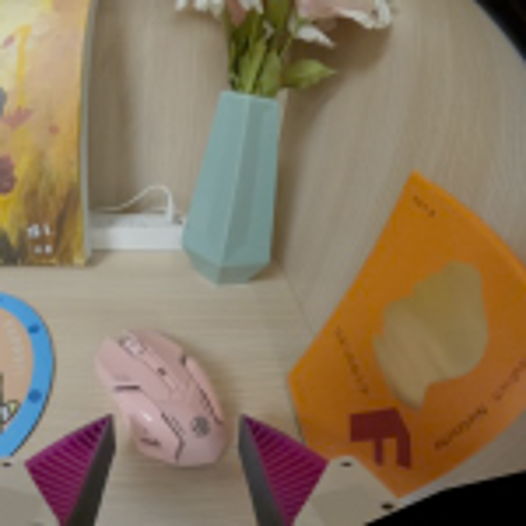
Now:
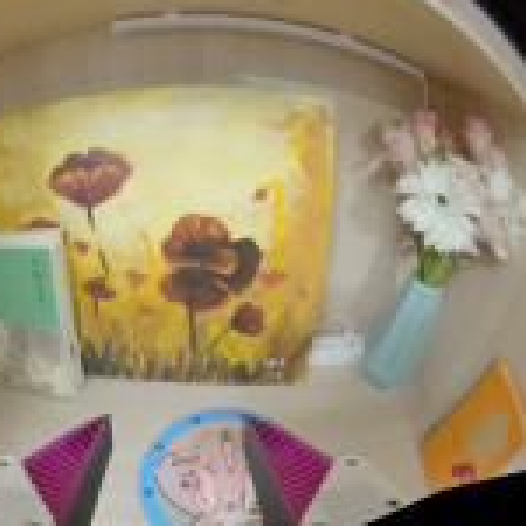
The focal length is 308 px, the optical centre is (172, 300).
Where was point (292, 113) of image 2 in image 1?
out of view
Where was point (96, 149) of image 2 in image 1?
out of view
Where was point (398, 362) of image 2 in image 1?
[223, 223]
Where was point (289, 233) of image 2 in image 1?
[34, 66]
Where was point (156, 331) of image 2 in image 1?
out of view
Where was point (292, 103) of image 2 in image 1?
out of view
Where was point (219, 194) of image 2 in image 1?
out of view
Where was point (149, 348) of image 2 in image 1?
out of view
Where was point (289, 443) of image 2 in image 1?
on the gripper
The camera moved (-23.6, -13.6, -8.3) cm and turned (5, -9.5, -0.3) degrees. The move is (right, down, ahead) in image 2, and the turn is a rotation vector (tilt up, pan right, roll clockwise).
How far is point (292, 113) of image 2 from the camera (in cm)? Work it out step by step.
In image 1: out of view, so can't triangulate
Estimated depth ≈ 27.7 cm
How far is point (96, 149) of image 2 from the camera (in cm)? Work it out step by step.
In image 1: out of view, so can't triangulate
Estimated depth ≈ 32.3 cm
